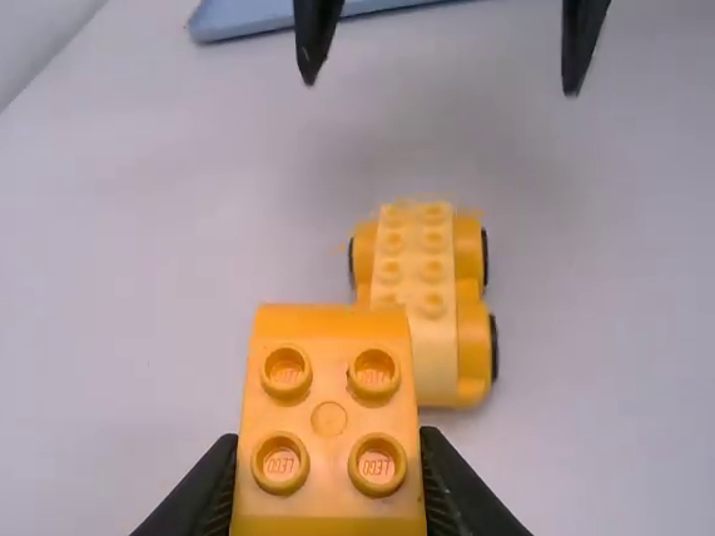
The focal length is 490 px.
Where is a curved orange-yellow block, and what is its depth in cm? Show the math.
Location: (329, 416)
Edge pixels: (239, 441), (418, 441)
Size in the image = 418 − 239 = 179 px
True size ≈ 3.1 cm
Depth = focal length × true size / size in the image = 490 × 3.1 / 179 = 8.5 cm
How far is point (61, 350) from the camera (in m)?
0.257
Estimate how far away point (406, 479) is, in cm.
8.1
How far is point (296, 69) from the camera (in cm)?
41.2
